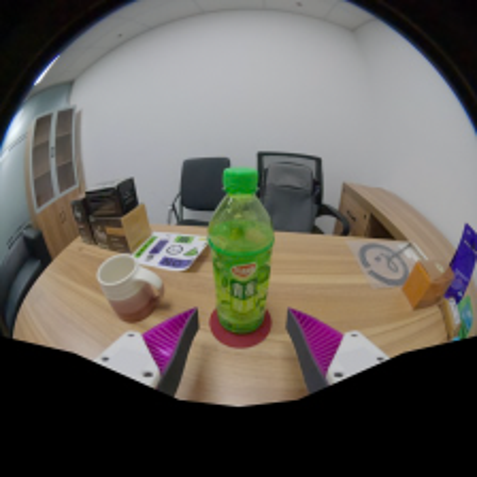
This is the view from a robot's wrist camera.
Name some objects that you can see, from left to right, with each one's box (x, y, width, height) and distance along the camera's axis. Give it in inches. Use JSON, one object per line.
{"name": "black box", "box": [85, 179, 53, 38], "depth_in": 12.8}
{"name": "brown cardboard box", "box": [89, 204, 62, 49], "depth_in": 14.7}
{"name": "white and pink mug", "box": [96, 253, 68, 69], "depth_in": 8.6}
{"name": "white printed sheet", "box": [132, 232, 75, 38], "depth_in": 15.9}
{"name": "black office chair", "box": [168, 158, 62, 68], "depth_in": 49.9}
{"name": "green plastic bottle", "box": [209, 168, 66, 166], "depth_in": 6.0}
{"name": "red round coaster", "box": [209, 309, 61, 38], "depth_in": 9.1}
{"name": "black office chair", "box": [258, 151, 91, 85], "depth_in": 38.6}
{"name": "wooden cabinet", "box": [334, 183, 62, 55], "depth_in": 31.6}
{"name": "transparent plastic bag", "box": [347, 241, 75, 46], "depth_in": 13.4}

